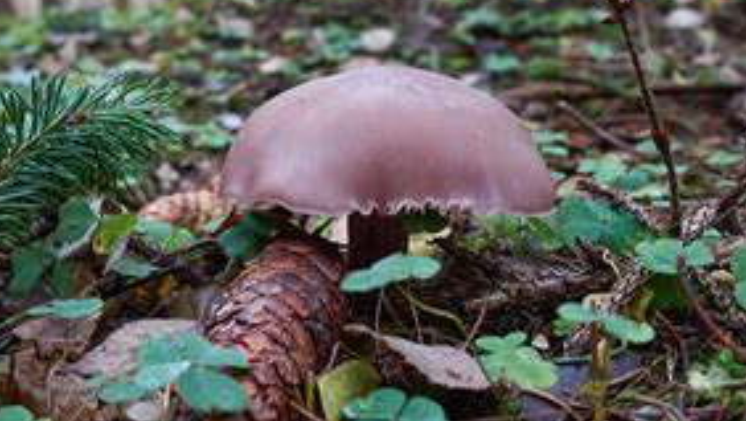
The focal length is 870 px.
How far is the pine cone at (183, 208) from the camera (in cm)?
31.3
